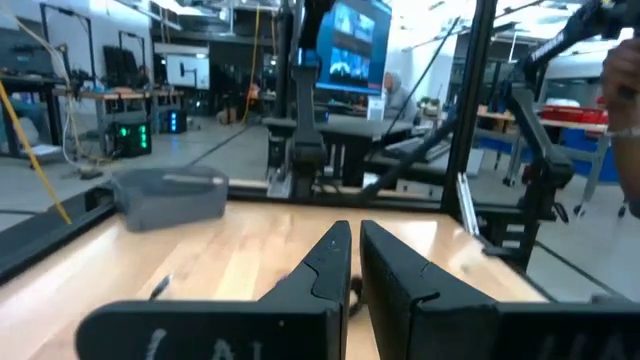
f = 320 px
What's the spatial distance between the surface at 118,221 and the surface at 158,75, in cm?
557.8
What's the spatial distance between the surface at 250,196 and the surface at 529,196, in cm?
70.2
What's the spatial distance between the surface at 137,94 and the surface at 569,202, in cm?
603.0
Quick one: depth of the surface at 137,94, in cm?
475.5
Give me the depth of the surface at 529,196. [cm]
82.4
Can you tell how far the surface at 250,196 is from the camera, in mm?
754
